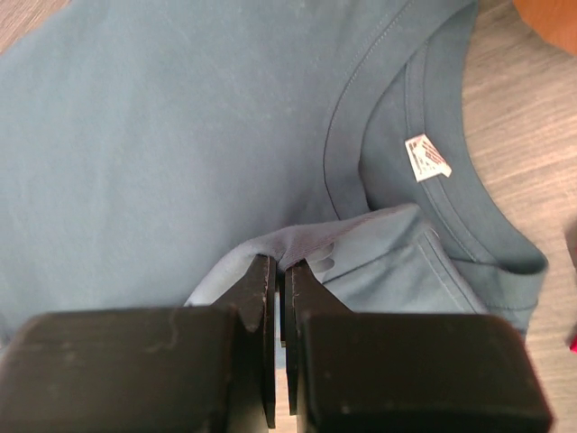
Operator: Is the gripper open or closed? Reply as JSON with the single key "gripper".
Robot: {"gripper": "closed"}
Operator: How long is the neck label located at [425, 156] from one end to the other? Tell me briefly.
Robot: Measured end to end, the neck label located at [425, 156] is approximately 3 centimetres.
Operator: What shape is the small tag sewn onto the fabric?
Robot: The tag is roughly rectangular.
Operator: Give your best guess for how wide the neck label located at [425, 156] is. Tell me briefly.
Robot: The estimated width of the neck label located at [425, 156] is 2 centimetres.
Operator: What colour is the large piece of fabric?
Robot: Greyish blue
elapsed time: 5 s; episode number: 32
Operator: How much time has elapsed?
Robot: 5 seconds
